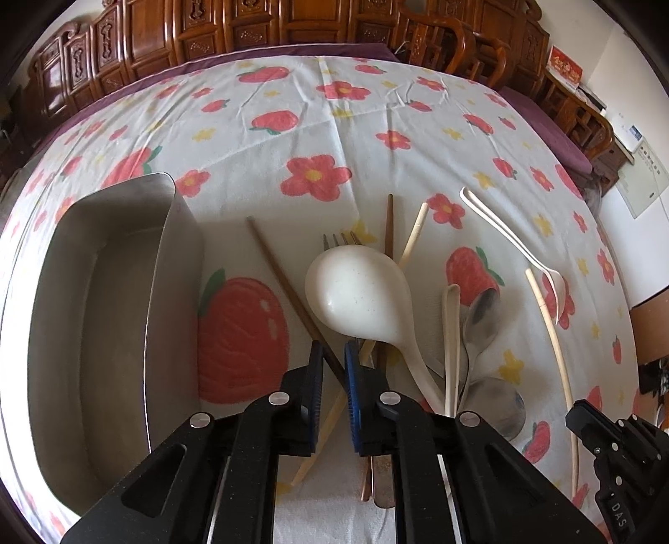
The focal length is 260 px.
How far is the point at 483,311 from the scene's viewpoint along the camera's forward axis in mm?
144

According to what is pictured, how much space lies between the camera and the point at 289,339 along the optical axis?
141mm

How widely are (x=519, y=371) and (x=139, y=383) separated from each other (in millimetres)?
256

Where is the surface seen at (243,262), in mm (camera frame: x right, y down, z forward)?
(-58, -14, 158)

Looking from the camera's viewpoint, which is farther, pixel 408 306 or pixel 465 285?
pixel 465 285

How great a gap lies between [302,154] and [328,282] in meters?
0.14

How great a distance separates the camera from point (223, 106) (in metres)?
0.24

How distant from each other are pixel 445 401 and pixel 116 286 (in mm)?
237

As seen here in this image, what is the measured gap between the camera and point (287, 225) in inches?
6.73

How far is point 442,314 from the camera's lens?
154 mm

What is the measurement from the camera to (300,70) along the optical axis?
28.8 centimetres

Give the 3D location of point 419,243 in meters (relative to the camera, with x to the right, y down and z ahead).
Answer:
(0.060, -0.029, 0.174)

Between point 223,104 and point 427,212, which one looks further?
point 223,104

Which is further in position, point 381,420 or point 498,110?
point 498,110

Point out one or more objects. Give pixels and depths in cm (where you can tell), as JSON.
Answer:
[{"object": "white ladle", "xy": [359, 288], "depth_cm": 12.3}, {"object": "dark brown chopstick", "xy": [289, 285], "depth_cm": 15.4}, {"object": "metal fork", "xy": [357, 239]}, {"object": "metal tray", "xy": [109, 317]}]

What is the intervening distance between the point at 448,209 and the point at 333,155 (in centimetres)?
10.8

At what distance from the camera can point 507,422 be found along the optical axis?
0.12m

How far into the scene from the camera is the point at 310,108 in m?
0.24
